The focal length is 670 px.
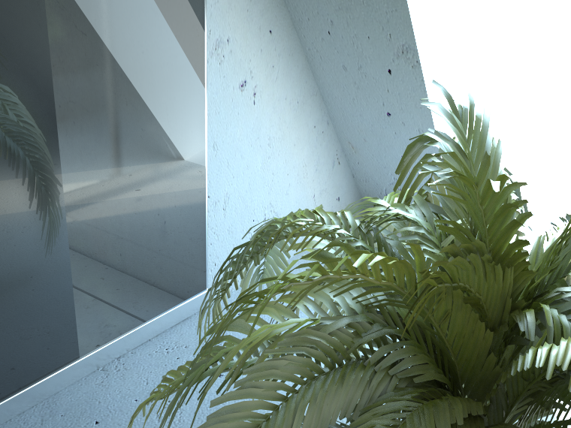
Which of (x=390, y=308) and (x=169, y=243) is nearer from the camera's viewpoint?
(x=390, y=308)

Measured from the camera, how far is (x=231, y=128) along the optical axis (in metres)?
1.97

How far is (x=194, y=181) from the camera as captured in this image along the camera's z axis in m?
1.90

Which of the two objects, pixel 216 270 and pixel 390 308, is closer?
pixel 390 308

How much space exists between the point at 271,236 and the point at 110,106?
2.46 ft

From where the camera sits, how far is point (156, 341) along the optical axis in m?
1.91

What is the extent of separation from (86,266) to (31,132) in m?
0.38

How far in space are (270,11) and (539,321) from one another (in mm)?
1300

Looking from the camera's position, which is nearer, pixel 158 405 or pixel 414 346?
pixel 414 346

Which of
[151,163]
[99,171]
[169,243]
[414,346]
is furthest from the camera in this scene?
[169,243]

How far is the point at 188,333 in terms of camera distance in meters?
1.96

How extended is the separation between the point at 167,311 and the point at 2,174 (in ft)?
2.30

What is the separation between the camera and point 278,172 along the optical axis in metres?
2.23

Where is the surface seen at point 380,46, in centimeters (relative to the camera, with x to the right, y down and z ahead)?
(28, -49, 196)

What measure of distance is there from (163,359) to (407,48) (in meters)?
1.11

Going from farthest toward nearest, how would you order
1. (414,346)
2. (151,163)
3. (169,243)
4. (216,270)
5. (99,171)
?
(216,270) > (169,243) > (151,163) > (99,171) > (414,346)

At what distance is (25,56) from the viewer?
1.38 meters

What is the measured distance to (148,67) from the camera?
1653mm

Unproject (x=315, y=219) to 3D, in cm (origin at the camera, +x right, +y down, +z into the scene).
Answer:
(5, 1, 102)

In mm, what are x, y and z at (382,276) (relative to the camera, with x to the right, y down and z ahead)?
(124, 81, 855)

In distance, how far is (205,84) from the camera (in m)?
1.84

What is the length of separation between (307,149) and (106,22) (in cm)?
98

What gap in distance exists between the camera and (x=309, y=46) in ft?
7.01
